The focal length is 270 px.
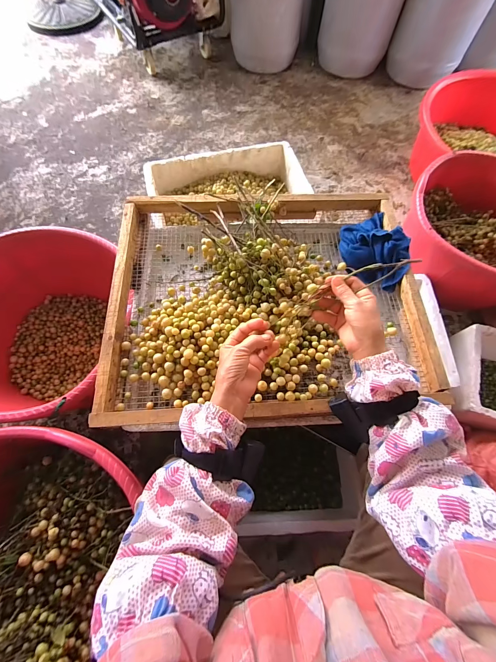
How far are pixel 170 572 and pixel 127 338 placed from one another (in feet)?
1.177

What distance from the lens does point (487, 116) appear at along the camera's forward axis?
43.56 inches

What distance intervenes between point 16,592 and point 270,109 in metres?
1.752

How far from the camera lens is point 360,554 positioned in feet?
1.351

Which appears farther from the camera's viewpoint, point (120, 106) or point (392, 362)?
point (120, 106)

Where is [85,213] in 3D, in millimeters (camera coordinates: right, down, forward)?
(-627, -455, 1052)

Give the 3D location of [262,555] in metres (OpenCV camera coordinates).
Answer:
(0.035, 0.556, 0.676)

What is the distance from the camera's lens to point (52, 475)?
1.922 ft

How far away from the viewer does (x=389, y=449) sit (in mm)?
329

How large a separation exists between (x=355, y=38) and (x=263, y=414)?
66.09 inches

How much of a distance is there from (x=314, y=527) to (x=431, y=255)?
2.423 ft

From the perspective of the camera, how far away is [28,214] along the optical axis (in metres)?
1.040

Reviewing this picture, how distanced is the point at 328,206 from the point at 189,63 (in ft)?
4.524

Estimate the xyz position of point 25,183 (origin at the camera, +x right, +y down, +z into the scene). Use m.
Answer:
(-0.880, -0.583, 1.078)

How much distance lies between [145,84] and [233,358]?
5.266 ft

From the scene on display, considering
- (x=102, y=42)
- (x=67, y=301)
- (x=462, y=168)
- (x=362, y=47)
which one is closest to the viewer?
(x=67, y=301)

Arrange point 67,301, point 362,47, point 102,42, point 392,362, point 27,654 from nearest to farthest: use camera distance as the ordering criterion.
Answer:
1. point 392,362
2. point 27,654
3. point 67,301
4. point 362,47
5. point 102,42

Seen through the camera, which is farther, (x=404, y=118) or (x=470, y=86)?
(x=404, y=118)

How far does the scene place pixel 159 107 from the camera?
1253mm

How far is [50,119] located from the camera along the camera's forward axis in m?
1.196

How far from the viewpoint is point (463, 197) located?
3.292ft

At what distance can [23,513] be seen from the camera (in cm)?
57.5

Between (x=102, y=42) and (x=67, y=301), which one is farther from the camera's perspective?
(x=102, y=42)
